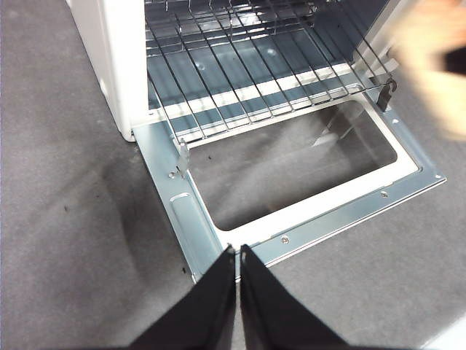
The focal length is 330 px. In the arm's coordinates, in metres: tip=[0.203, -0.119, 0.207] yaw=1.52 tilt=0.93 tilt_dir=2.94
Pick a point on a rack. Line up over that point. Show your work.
Rack: pixel (234, 65)
Going straight down, the gripper lands at: (199, 326)
Error right in the image ~ 0.022 m
Error up in the image ~ 0.281 m
Image right, in the arm's axes = (cos(yaw), sin(yaw)) = (cos(1.52), sin(1.52)) = (0.051, 0.999)
Image up, in the arm's axes = (-sin(yaw), cos(yaw)) = (-0.999, 0.051)
Move = error right * image right + error up * image up = 0.022 * (0.051, 0.999) + 0.281 * (-0.999, 0.051) = (-0.280, 0.036) m
New position = tip + move = (0.203, -0.119) + (-0.280, 0.036) = (-0.077, -0.083) m
Length of the move = sqrt((-0.280)**2 + 0.036**2) = 0.282 m
Already lined up (within 0.02 m)? 0.282 >= 0.02, so no
